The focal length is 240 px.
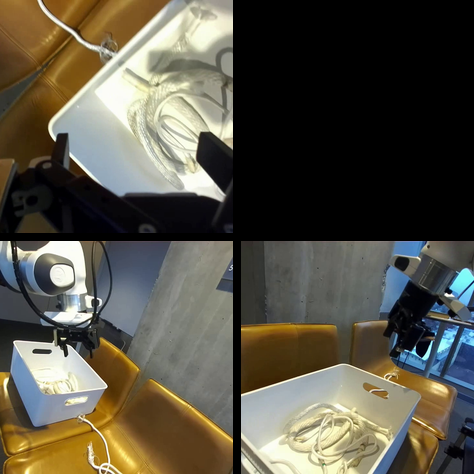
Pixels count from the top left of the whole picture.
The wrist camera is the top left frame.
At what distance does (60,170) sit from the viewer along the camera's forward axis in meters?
0.109

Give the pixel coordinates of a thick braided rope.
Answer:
(148, 145)

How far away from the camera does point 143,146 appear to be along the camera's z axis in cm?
48.3

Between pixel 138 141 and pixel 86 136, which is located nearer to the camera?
pixel 86 136

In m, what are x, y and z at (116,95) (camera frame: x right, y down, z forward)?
(-0.001, -0.040, 0.453)

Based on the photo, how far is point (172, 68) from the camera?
40.5 cm

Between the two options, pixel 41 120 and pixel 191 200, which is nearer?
pixel 191 200

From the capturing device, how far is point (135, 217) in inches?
2.98

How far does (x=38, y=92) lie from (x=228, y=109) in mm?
332

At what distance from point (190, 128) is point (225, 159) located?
1.061 ft

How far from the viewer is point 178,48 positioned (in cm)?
38.8

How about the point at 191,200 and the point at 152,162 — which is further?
the point at 152,162

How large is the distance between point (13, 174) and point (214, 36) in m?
0.357

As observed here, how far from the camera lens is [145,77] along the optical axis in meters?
0.422

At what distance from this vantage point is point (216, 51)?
378 millimetres

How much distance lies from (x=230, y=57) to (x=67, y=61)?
26.8cm

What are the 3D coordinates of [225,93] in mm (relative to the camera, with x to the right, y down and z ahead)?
(174, -37, 402)

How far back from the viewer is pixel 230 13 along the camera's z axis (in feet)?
1.149
